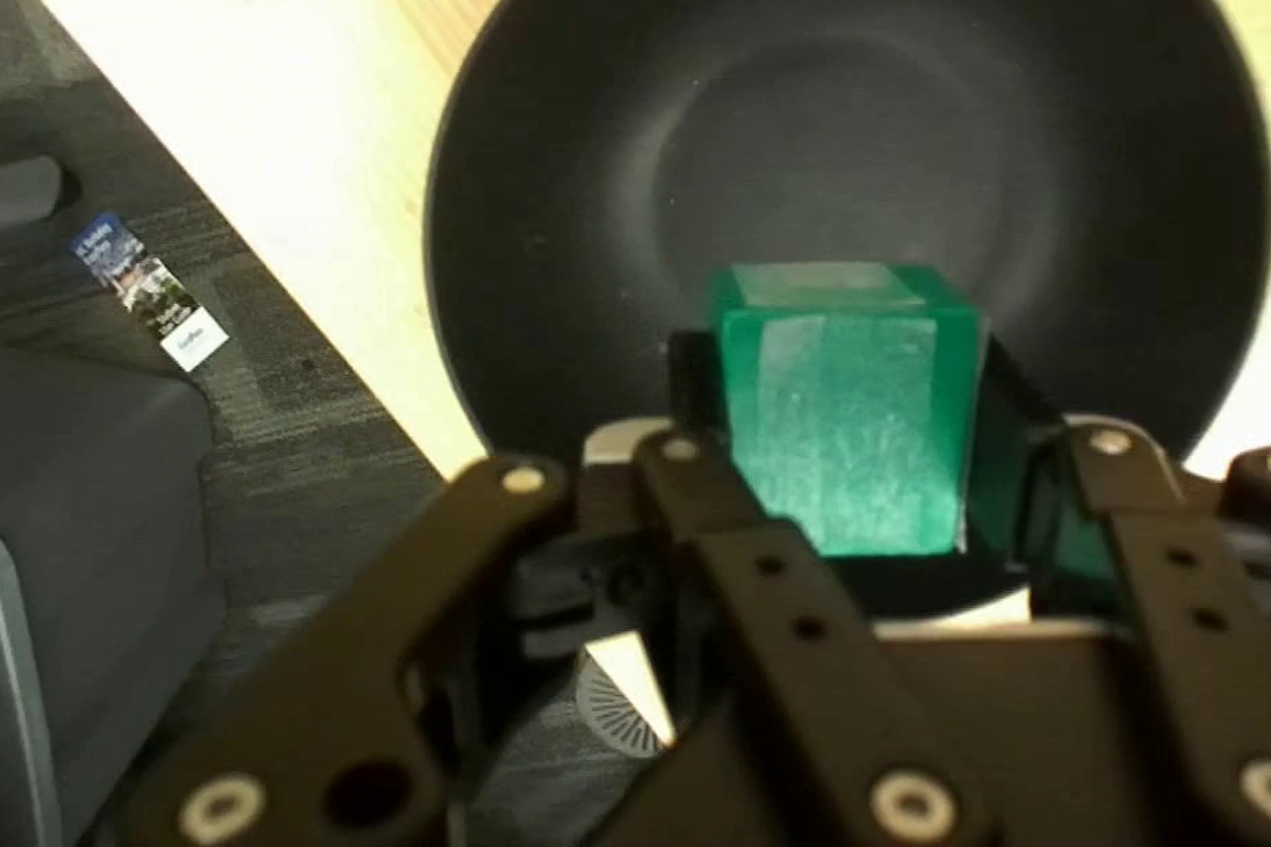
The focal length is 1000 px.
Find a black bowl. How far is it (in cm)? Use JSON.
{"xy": [892, 64], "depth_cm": 25.0}
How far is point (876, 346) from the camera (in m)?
0.149
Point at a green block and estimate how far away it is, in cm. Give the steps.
Location: (850, 335)
Opposite edges: (727, 409), (972, 409)
Size in the image = 972 - 727 = 245 px
Real size ≈ 3.7 cm
Distance = focal length * real size / size in the image = 1000 * 3.7 / 245 = 15.1 cm
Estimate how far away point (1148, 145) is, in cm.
22.7
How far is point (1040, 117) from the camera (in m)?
0.244
